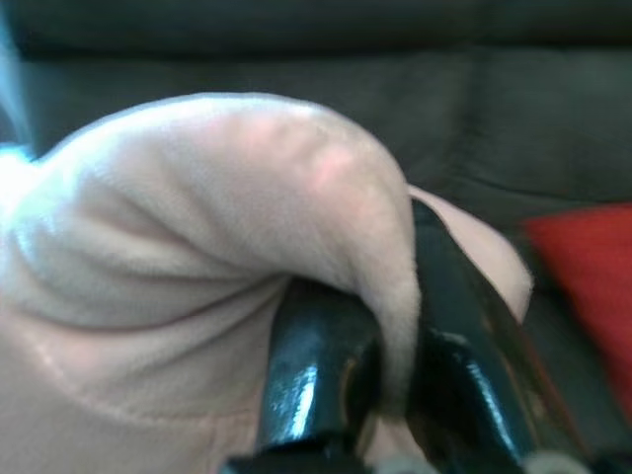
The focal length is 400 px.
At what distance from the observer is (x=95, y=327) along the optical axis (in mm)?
79

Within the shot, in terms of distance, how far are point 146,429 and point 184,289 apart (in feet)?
0.114

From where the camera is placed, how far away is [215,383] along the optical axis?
0.084 metres

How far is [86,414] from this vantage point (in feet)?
0.268

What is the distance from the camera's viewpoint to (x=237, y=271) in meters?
0.068

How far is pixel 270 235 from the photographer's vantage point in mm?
60

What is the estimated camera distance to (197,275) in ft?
0.227

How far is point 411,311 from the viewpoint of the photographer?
5.6cm

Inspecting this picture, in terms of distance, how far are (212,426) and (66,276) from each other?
0.044 m

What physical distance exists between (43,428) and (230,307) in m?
0.049

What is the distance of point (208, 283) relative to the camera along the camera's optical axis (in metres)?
0.072

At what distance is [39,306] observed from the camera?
0.079m

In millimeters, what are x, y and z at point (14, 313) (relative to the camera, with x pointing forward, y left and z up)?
(80, 61, -18)

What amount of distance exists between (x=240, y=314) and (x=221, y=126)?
3.6cm

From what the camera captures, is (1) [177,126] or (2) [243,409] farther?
(2) [243,409]

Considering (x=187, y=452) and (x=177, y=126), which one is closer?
(x=177, y=126)

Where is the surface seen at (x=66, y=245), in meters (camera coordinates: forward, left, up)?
(0.071, 0.045, -0.003)

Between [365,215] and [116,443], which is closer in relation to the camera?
[365,215]

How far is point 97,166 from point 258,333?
0.043 metres

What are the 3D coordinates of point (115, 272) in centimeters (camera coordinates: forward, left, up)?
(7.1, 3.6, -0.8)
